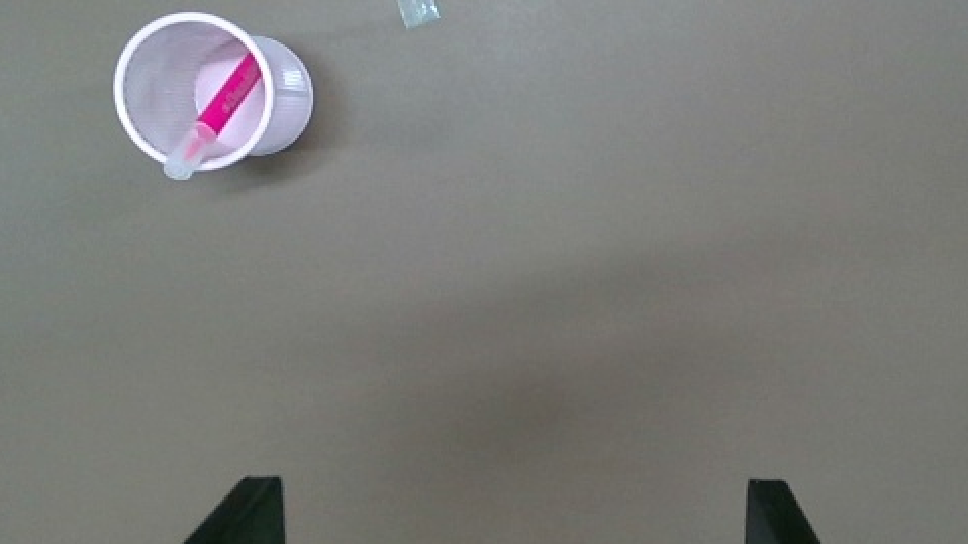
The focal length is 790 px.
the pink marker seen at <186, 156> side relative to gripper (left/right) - Left
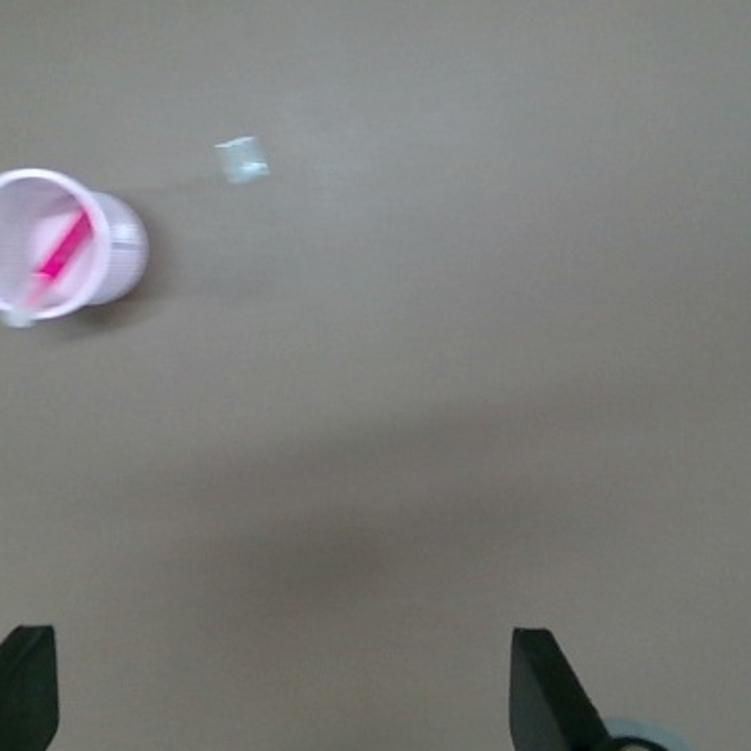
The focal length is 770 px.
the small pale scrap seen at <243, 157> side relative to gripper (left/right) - Left
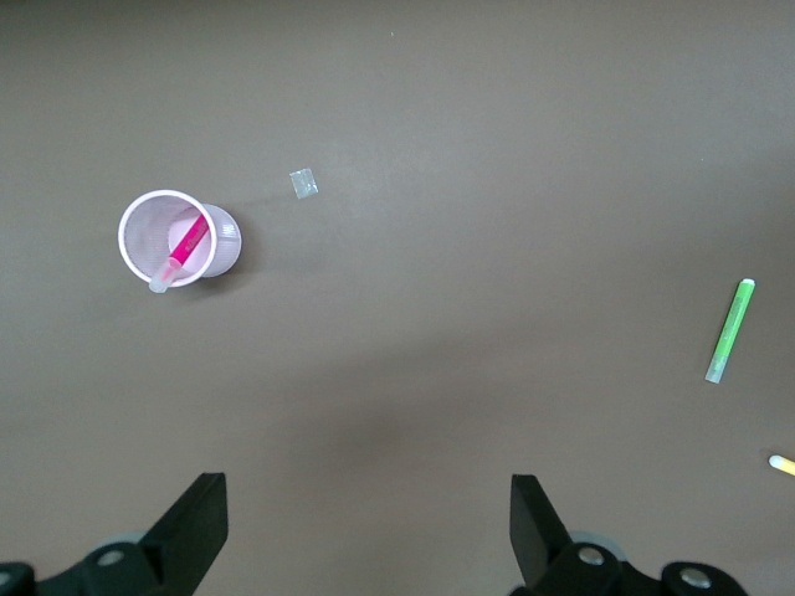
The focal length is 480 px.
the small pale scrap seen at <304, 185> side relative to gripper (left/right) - Left
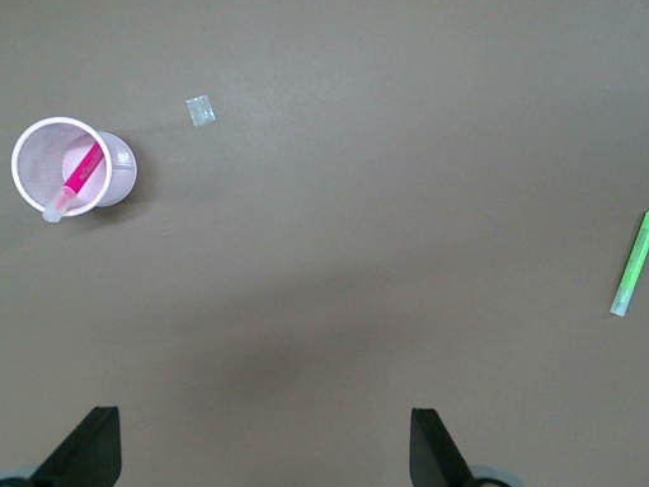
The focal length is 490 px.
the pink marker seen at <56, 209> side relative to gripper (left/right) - Left
